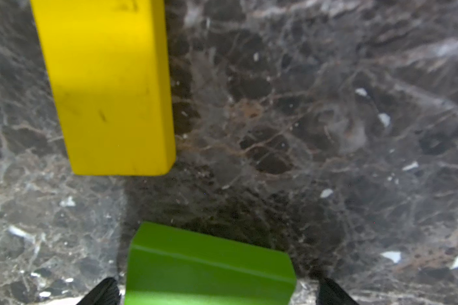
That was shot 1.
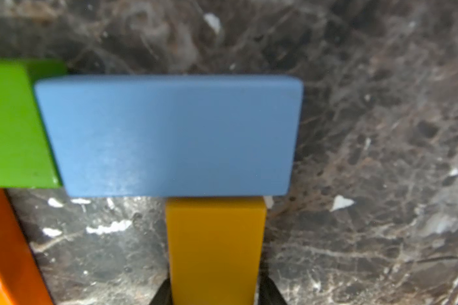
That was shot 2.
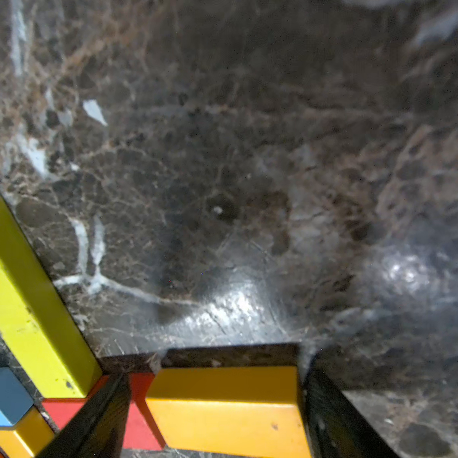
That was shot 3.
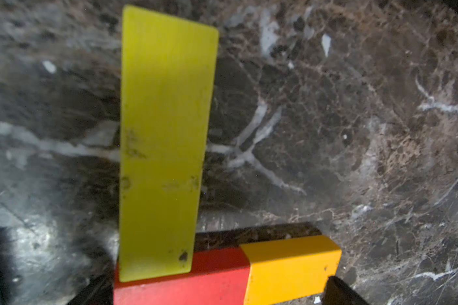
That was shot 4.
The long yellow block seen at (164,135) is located 64 mm from the end effector's fingertips.
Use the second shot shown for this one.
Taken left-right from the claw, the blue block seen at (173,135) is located 11 mm to the left.
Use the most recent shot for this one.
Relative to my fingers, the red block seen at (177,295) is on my left.
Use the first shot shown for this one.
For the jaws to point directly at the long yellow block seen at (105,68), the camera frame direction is up.
